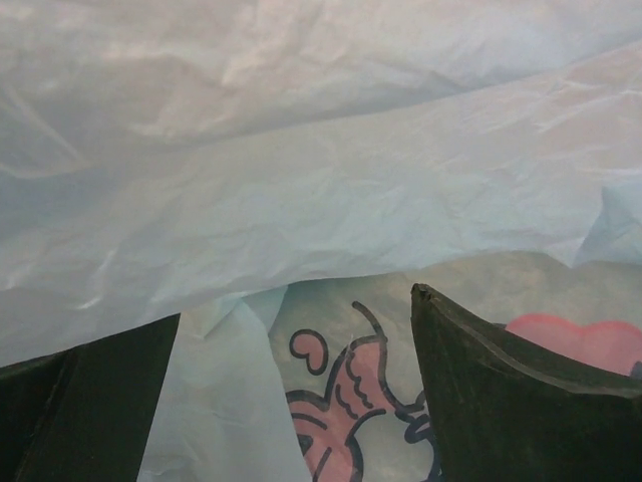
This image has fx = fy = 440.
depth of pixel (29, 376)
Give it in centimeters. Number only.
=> 7.1
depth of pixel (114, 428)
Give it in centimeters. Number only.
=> 10.0
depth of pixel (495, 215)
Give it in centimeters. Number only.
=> 16.3
